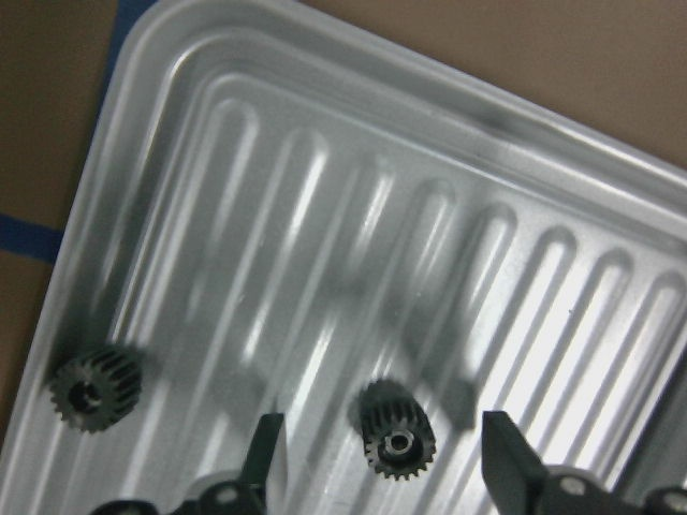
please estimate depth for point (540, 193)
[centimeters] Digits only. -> 15
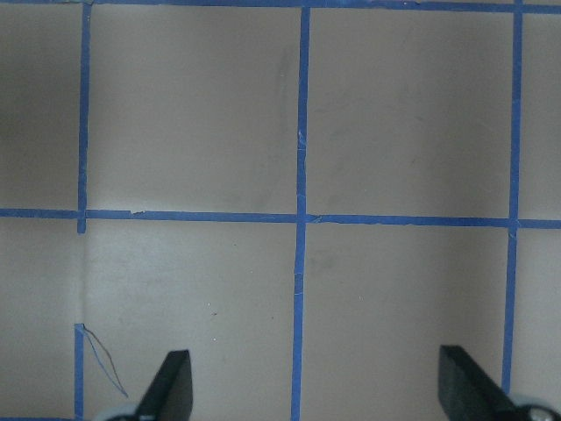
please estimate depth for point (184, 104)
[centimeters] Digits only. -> 45
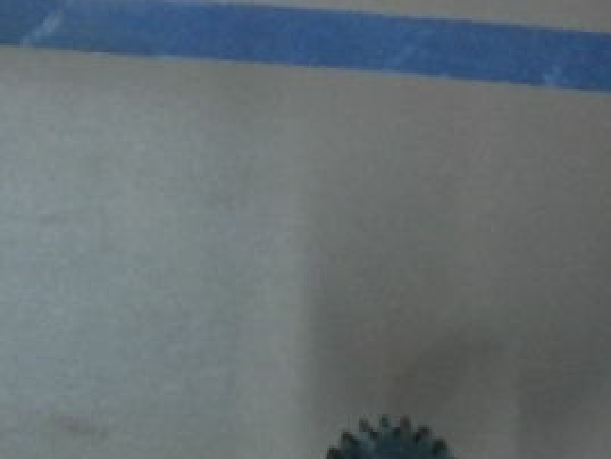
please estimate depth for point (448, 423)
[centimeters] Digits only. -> 19
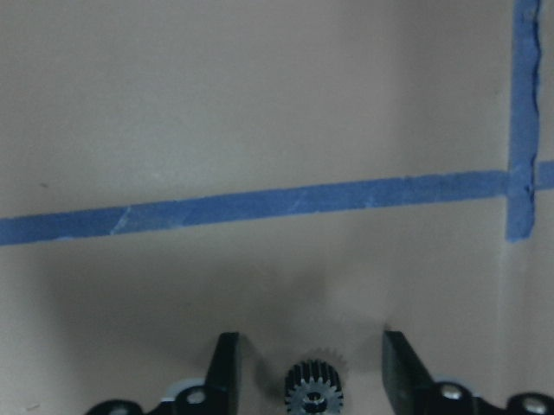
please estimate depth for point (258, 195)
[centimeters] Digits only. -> 14
